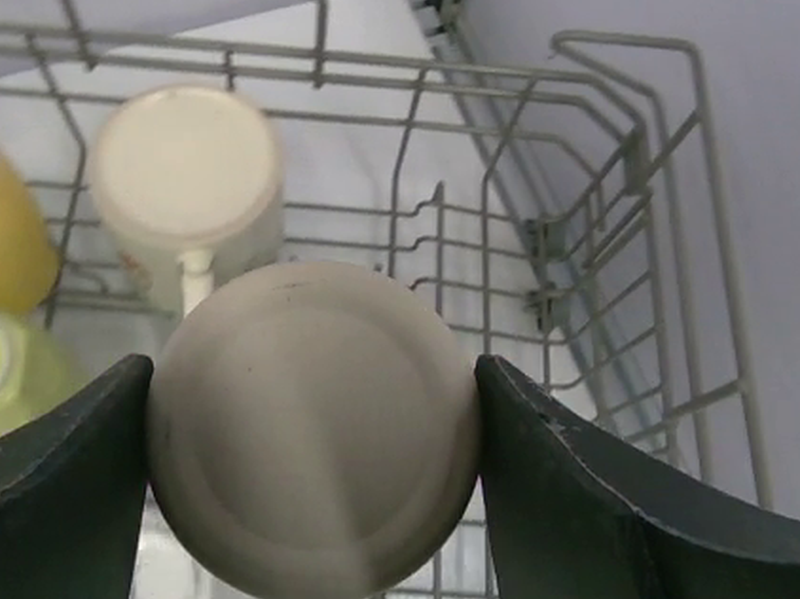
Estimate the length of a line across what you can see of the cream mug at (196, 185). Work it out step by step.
Actual span ≈ 9.9 cm
Endpoints: (110, 233), (278, 141)
Span in the image = √((278 − 110)² + (233 − 141)²) = 192 px
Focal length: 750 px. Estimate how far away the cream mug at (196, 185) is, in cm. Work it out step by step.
Depth = focal length × actual span ÷ span in the image = 750 × 9.9 ÷ 192 = 38.7 cm
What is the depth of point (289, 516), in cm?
11.9
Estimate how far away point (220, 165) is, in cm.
38.5
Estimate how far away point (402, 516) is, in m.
0.119
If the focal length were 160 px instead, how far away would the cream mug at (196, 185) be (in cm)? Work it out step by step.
Depth = focal length × actual span ÷ span in the image = 160 × 9.9 ÷ 192 = 8.2 cm
